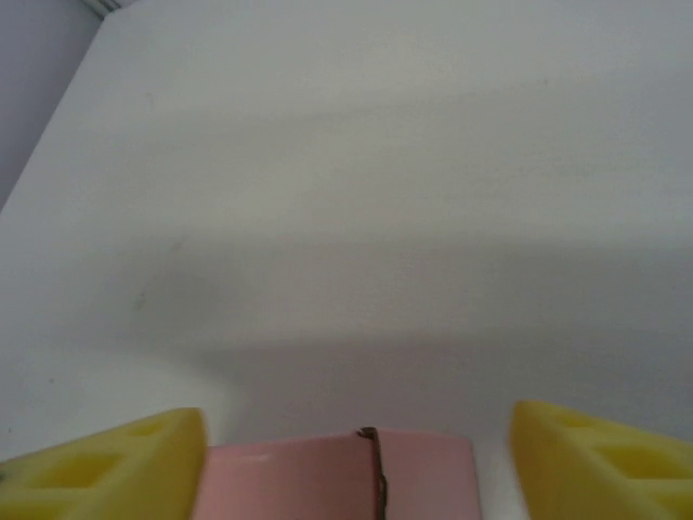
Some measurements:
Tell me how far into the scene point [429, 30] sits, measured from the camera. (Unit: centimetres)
29.3 cm.
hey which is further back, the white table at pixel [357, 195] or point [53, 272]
Point [53, 272].
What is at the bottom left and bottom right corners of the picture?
The gripper's fingers
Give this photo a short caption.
Gripper reaching over a pale surface
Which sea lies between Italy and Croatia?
The Adriatic Sea lies between Italy and Croatia.
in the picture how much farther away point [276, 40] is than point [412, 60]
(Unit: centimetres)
9.1 cm.
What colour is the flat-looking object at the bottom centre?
Pink
